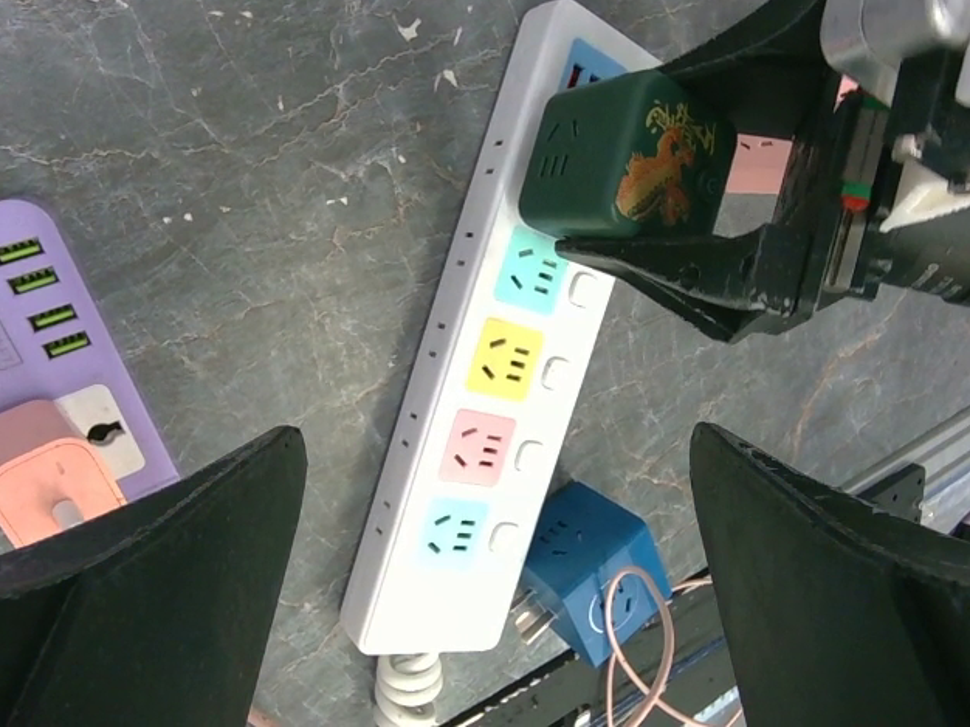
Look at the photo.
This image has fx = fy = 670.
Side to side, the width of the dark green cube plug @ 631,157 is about 8 centimeters.
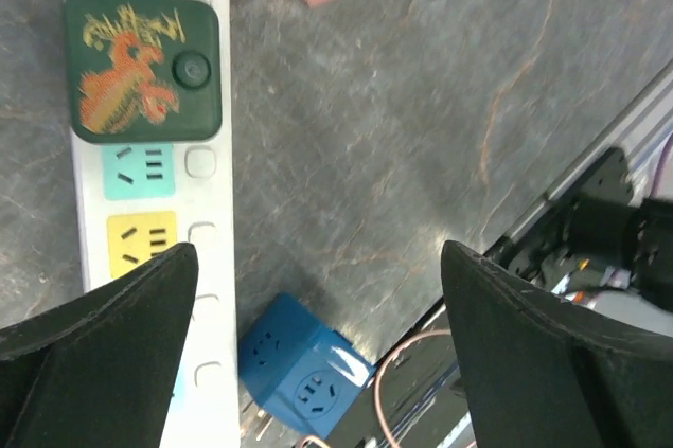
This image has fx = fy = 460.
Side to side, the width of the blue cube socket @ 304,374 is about 8 centimeters.
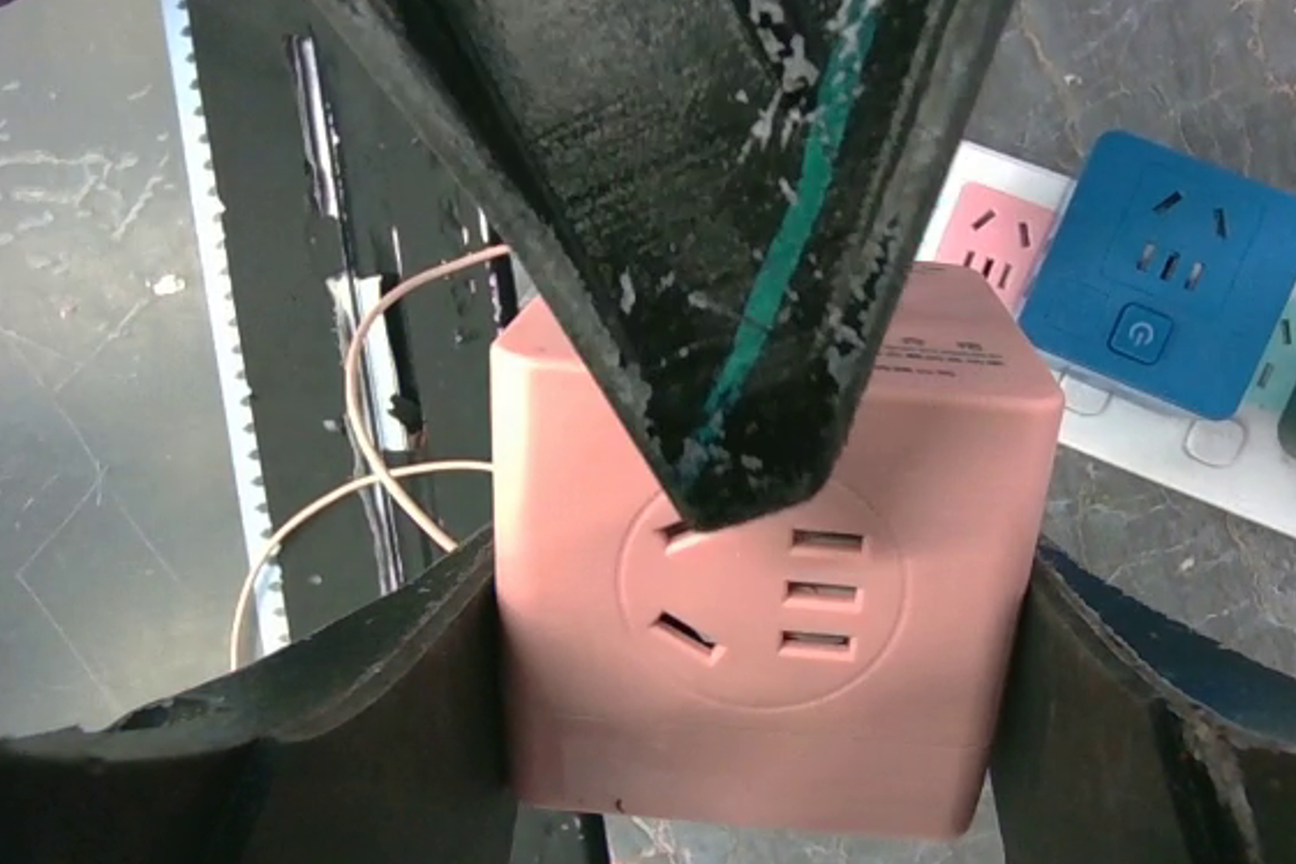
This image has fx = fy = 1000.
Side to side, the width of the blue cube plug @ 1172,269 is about 6 centimeters.
